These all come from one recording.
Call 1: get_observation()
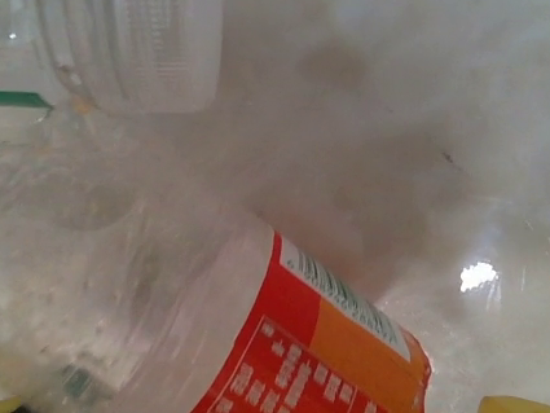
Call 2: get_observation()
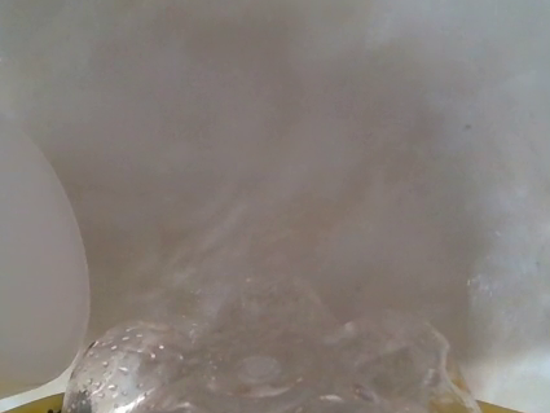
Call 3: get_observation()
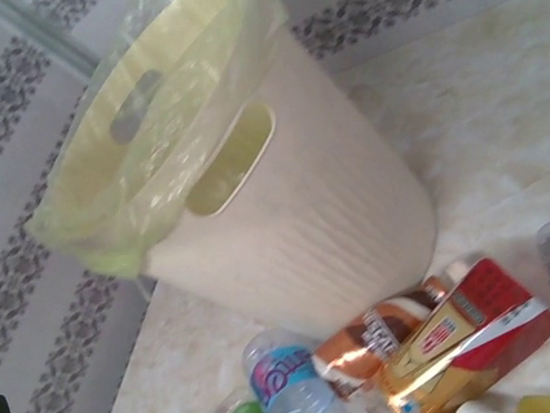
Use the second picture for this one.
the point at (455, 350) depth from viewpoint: 103 mm.
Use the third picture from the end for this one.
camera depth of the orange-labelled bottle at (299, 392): 79 mm.
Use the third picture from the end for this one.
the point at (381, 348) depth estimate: 92 mm.
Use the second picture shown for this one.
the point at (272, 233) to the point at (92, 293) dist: 38 mm.
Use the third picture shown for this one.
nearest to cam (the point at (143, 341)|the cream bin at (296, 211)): The cream bin at (296, 211).
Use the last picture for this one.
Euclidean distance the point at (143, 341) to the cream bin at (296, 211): 531 mm.
